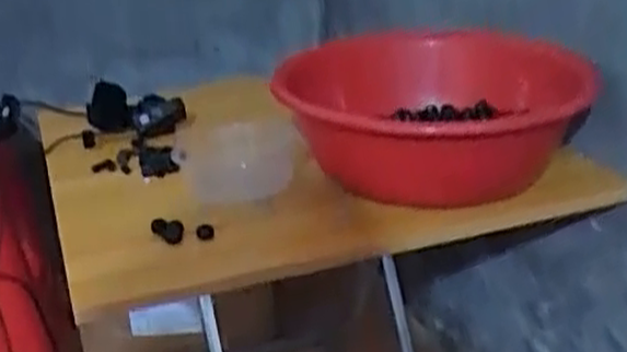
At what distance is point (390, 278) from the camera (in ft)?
4.155

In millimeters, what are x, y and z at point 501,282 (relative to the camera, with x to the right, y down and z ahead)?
(295, 167, 1352)

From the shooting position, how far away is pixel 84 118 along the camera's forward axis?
1.029m

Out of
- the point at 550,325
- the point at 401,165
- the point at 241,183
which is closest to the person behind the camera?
the point at 401,165

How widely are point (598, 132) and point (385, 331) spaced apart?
429mm

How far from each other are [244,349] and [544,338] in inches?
20.01

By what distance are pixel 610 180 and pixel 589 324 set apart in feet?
0.687

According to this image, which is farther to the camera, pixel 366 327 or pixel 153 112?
pixel 366 327

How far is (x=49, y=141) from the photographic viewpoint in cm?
108.7

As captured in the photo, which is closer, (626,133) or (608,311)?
(608,311)

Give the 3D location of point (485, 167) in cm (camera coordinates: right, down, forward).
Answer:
(18.8, -0.9, 94.5)

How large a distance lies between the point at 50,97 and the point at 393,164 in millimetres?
570

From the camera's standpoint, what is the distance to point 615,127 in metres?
1.210

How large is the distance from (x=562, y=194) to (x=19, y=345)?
0.799 metres

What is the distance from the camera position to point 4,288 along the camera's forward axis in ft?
3.840

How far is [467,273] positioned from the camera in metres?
1.403

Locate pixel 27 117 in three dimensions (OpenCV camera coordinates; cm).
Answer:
(-37.9, -7.8, 112.2)

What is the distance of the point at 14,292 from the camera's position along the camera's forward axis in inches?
47.02

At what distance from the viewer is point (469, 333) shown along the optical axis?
4.841 feet

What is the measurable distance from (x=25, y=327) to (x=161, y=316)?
227mm

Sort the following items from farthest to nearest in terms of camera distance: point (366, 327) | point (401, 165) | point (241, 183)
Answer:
point (366, 327) → point (241, 183) → point (401, 165)

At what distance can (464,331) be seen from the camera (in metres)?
1.477
